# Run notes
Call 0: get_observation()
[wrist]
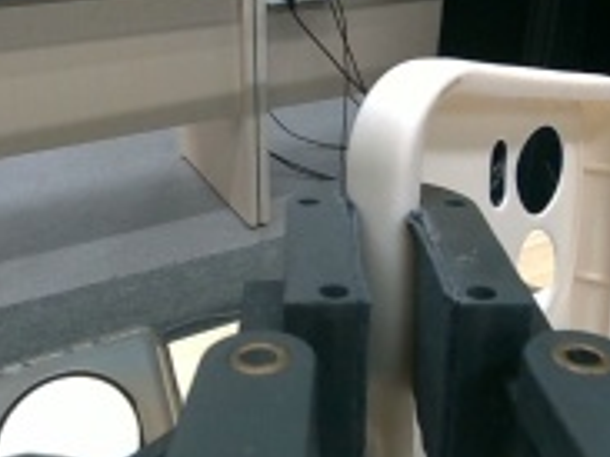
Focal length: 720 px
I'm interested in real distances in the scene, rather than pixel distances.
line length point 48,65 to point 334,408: 159cm
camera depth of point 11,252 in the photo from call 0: 188cm
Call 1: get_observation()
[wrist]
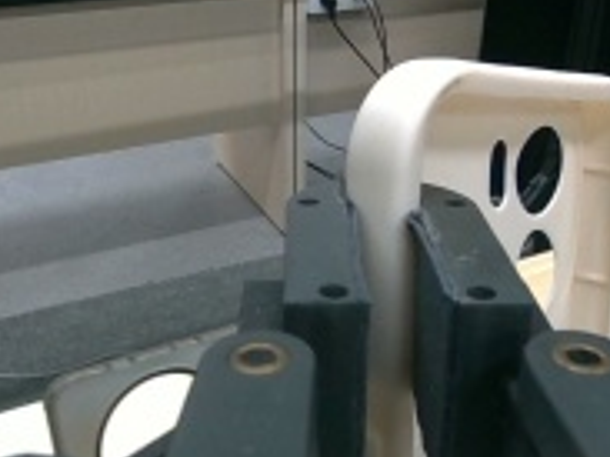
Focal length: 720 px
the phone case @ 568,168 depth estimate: 19cm
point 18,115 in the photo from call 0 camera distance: 155cm
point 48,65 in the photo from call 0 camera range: 152cm
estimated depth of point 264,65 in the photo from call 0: 173cm
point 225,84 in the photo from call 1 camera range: 169cm
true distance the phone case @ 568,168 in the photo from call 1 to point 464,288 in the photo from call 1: 12cm
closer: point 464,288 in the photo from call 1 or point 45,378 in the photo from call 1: point 464,288 in the photo from call 1
